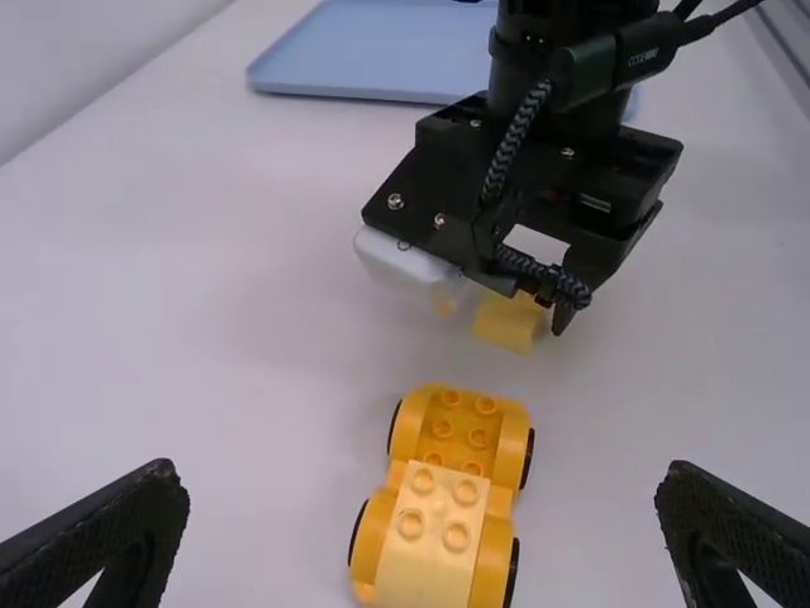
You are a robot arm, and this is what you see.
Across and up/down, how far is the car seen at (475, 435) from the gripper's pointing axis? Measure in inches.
right 1.0 and down 2.8
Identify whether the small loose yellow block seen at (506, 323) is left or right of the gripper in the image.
right
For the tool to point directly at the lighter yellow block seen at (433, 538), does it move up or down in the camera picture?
down
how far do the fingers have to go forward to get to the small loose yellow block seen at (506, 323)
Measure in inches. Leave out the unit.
6.3
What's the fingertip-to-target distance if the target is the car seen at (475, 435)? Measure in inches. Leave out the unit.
4.9
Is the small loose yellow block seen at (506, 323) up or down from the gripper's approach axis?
down
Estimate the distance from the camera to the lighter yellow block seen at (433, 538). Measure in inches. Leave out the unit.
6.6
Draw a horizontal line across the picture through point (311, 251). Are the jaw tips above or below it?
below
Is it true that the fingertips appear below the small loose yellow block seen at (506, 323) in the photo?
yes
